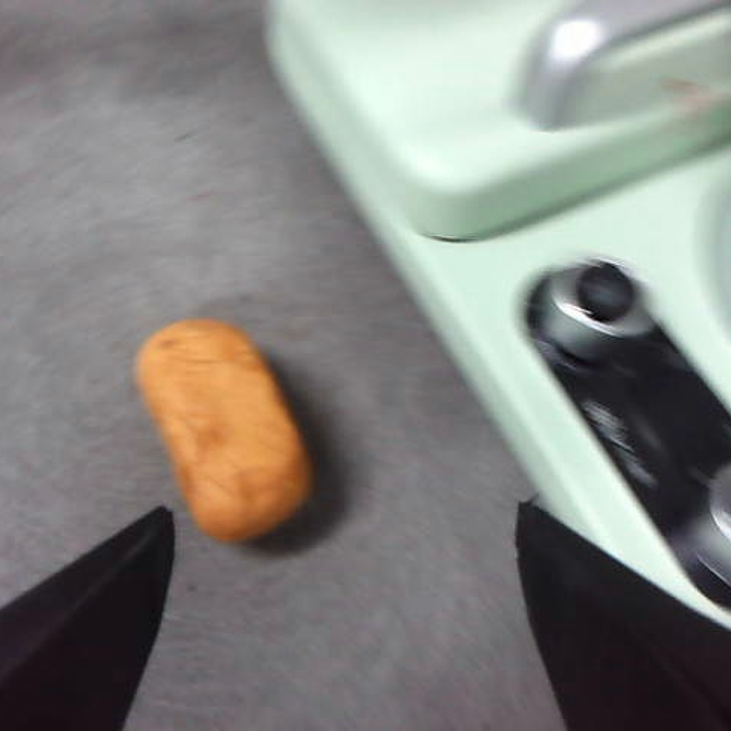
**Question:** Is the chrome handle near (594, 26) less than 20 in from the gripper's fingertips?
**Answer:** Yes.

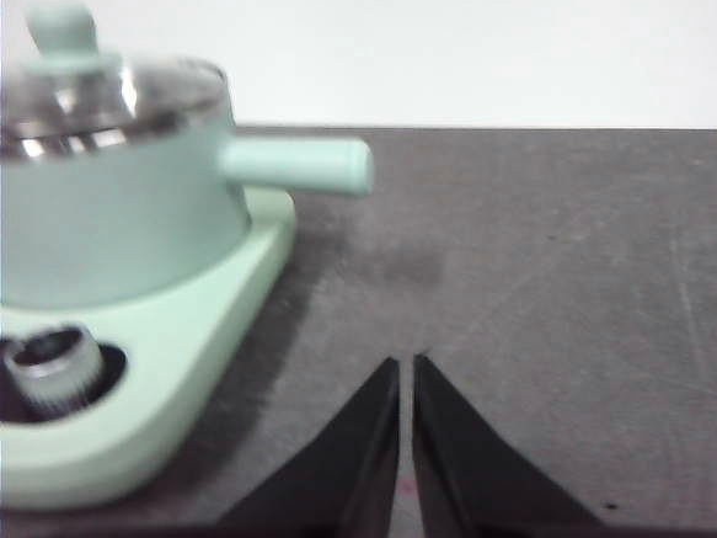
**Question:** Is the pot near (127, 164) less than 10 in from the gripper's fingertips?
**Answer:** Yes.

